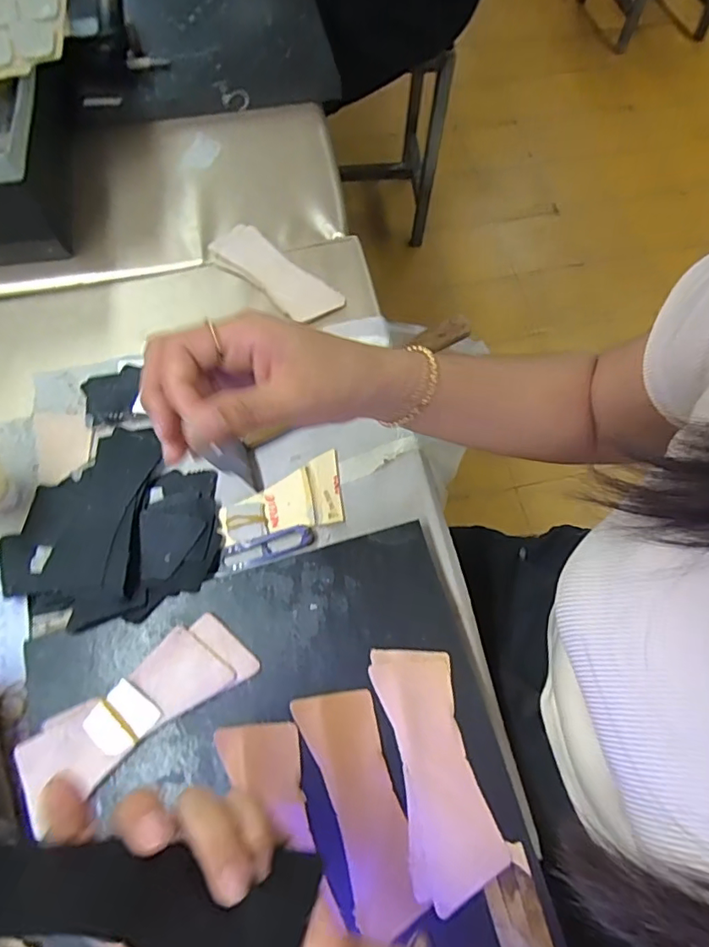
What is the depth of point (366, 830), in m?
0.347
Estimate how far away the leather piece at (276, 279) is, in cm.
52.7
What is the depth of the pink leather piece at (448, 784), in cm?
35.8
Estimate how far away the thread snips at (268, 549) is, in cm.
42.7
